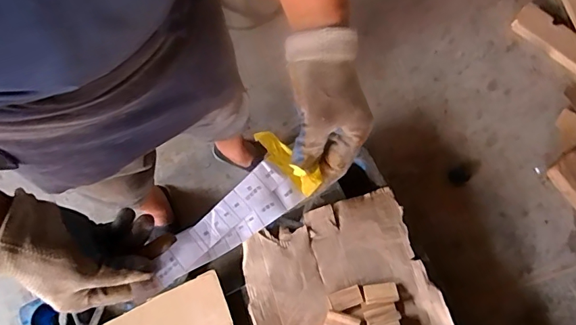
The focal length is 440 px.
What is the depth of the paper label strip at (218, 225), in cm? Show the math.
Endpoints: (134, 301), (287, 177)
Real span ≈ 19.8 cm
Span in the image = √((287 - 134)² + (301 - 177)²) = 197 px
Distance = focal length · real span / span in the image = 440 · 19.8 / 197 = 44.2 cm
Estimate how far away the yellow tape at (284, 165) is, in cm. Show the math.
Endpoints: (257, 132), (317, 189)
Real span ≈ 8.5 cm
Span in the image = √((317 - 257)² + (189 - 132)²) = 83 px
Distance = focal length · real span / span in the image = 440 · 8.5 / 83 = 45.1 cm
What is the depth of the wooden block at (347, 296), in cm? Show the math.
Endpoints: (329, 304), (361, 293)
Real span ≈ 8.5 cm
Span in the image = √((361 - 329)² + (304 - 293)²) = 34 px
Distance = focal length · real span / span in the image = 440 · 8.5 / 34 = 110.0 cm
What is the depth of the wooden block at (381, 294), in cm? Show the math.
Endpoints: (363, 295), (398, 291)
Real span ≈ 8.6 cm
Span in the image = √((398 - 363)² + (295 - 291)²) = 35 px
Distance = focal length · real span / span in the image = 440 · 8.6 / 35 = 108.1 cm
